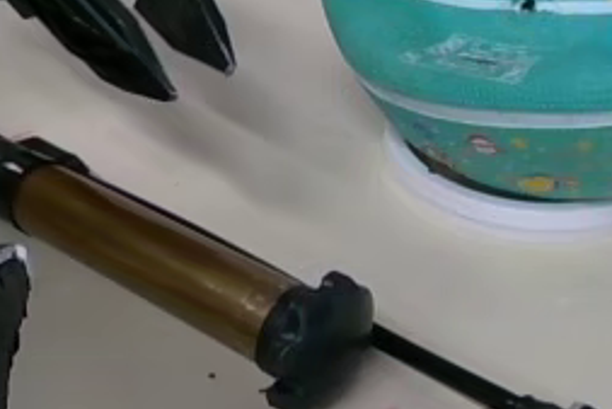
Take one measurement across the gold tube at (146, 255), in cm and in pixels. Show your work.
Real size ≈ 2.7 cm
Edges: (128, 288), (167, 219)
Size in the image = √((167 − 128)² + (288 − 219)²) = 79 px
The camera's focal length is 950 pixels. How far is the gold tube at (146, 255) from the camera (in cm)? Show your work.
Depth = focal length × real size / size in the image = 950 × 2.7 / 79 = 32.5 cm
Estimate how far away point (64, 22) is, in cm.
34.4
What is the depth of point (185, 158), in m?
0.406
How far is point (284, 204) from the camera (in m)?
0.376
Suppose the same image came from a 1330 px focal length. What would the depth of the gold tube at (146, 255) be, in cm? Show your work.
Depth = focal length × real size / size in the image = 1330 × 2.7 / 79 = 45.5 cm
